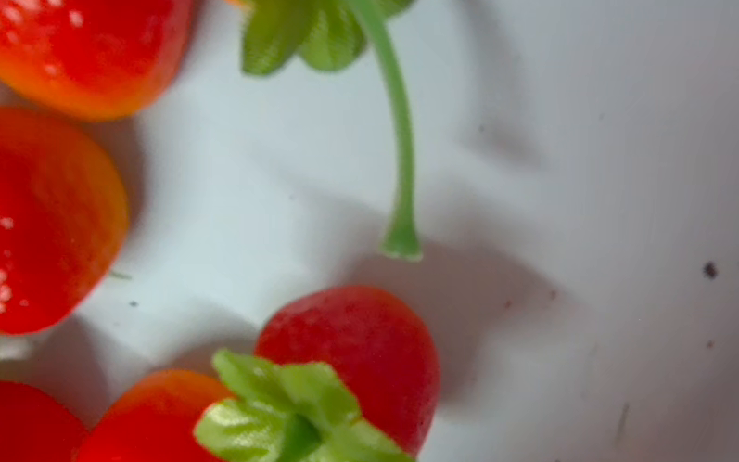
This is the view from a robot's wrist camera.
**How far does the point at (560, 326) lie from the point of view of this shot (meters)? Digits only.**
0.088

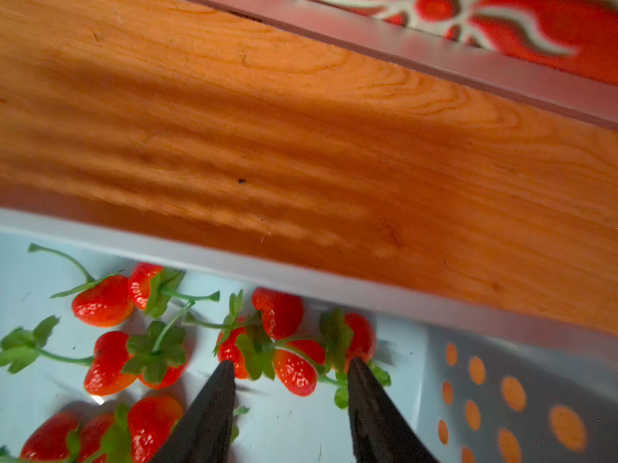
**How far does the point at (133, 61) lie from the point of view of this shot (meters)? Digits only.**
0.157

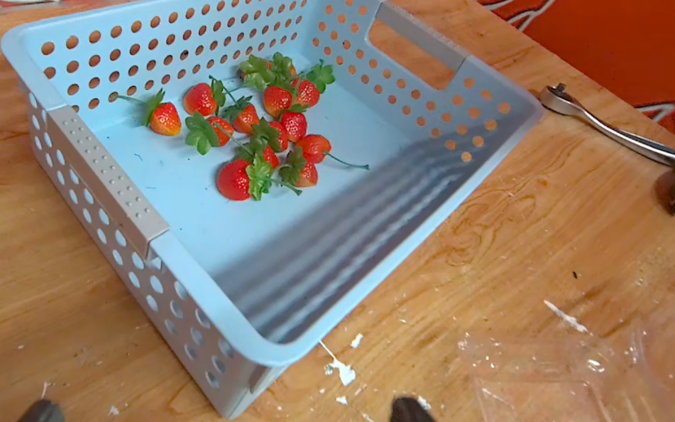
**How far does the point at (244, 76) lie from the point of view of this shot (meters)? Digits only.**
0.391

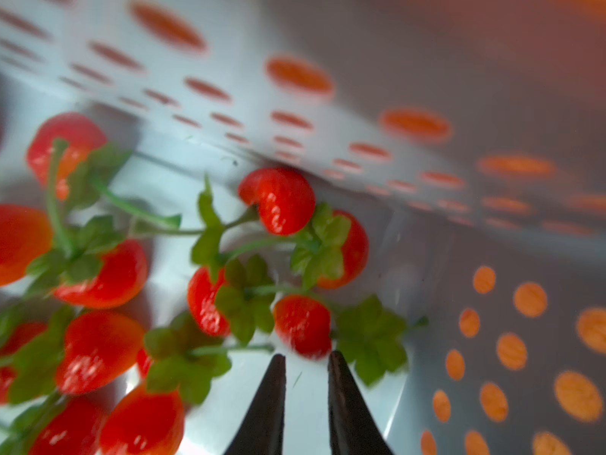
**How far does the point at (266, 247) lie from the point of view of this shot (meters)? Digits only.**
0.104

